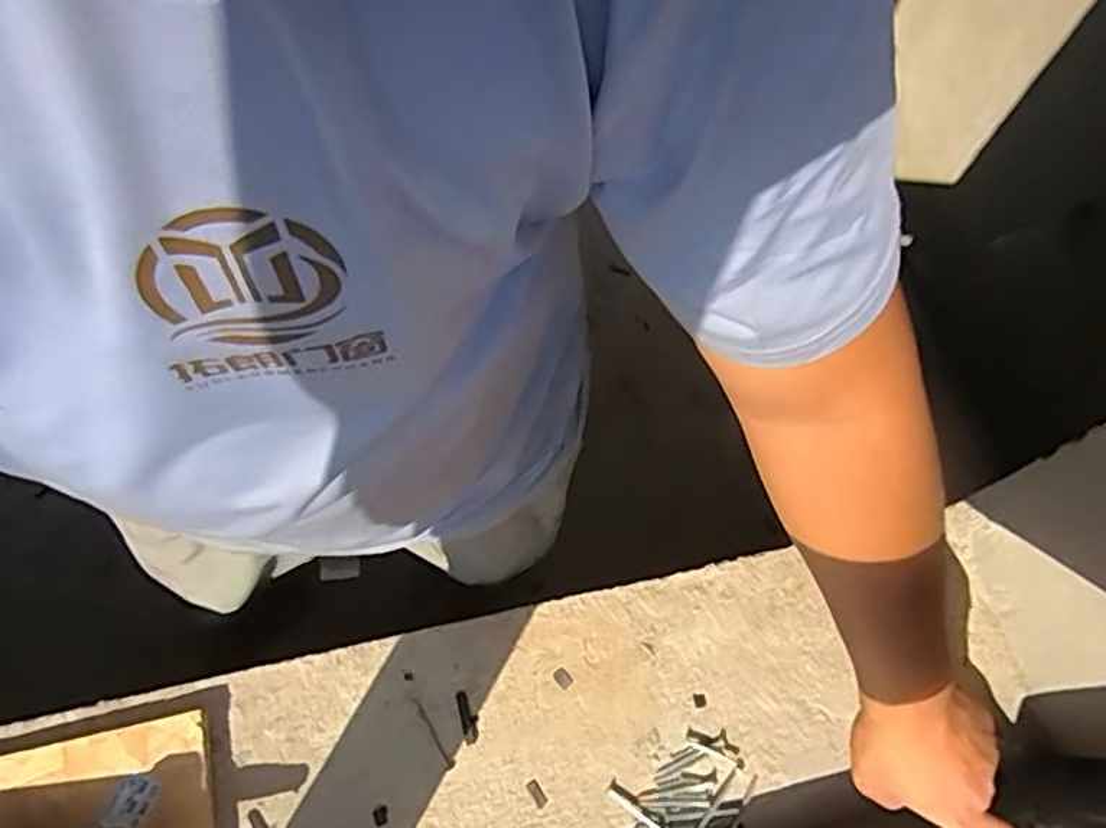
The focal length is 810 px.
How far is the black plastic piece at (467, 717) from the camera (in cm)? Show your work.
Edge pixels: (463, 690), (474, 743)
Physical span ≈ 4.3 cm
Span in the image = √((474 − 463)² + (743 − 690)²) = 54 px
Distance = focal length × physical span / span in the image = 810 × 4.3 / 54 = 64.5 cm
